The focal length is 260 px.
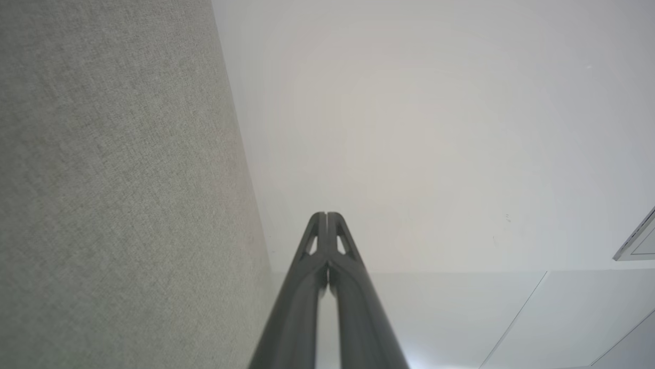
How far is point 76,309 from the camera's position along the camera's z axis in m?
0.133

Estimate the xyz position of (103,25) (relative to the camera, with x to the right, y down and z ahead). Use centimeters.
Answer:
(-13.2, -9.3, 14.5)

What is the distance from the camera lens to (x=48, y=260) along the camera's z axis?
120mm

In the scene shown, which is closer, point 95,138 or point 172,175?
point 95,138

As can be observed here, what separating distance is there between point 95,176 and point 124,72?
69 mm

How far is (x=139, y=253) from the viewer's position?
0.569 feet

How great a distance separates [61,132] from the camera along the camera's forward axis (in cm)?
12.4

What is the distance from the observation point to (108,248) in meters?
0.151

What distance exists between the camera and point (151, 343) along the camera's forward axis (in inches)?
7.24

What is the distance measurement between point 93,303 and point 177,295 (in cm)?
7.2

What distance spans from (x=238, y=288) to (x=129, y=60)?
0.875 ft

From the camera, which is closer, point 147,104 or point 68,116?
point 68,116

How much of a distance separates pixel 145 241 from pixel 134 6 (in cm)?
16.0

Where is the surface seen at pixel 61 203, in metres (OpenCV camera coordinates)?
(-0.132, 0.010, 0.126)

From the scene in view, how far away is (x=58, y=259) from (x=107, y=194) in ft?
0.133

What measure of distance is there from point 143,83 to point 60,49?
0.055 meters

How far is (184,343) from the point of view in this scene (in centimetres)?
21.7

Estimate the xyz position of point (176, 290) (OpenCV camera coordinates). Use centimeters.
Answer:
(-12.0, 8.4, 20.8)

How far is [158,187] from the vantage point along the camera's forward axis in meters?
0.190

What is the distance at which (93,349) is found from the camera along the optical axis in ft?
0.467

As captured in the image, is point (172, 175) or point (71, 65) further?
point (172, 175)
